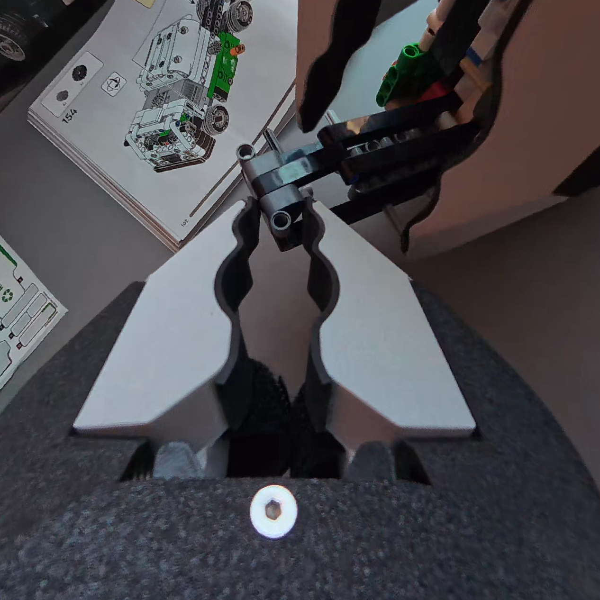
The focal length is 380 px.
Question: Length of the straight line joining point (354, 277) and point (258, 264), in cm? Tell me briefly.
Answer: About 14.1 centimeters, straight-line.

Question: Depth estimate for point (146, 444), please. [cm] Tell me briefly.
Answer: Maybe 6.4 centimeters.

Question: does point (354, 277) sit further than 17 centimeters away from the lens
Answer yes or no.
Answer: no

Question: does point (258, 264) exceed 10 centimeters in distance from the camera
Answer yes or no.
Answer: yes

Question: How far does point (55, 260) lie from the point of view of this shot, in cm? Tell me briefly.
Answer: 25.5 centimeters.

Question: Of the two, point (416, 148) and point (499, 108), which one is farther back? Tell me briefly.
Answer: The farther one is point (416, 148).

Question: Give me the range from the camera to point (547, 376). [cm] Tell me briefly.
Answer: 20.5 centimeters or so.

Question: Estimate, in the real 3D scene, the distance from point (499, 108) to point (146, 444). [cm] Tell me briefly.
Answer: Somewhere around 9.3 centimeters.

